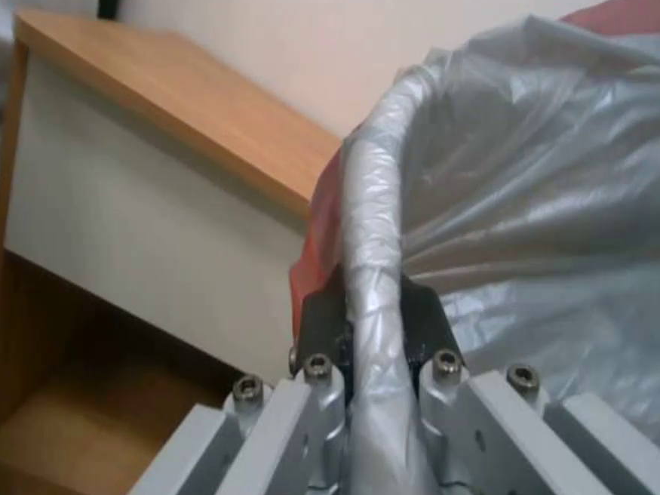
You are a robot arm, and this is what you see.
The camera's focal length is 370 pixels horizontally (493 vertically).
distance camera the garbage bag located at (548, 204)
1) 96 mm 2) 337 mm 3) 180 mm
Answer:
3)
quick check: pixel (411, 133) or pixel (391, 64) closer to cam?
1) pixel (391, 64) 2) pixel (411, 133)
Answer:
2)
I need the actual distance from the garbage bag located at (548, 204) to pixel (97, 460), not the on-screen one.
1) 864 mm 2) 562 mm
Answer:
2)
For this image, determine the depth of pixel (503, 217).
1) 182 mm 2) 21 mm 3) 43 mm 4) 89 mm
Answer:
1)
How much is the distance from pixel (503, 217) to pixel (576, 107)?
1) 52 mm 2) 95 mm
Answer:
1)
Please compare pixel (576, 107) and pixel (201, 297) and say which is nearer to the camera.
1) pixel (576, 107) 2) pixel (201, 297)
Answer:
1)
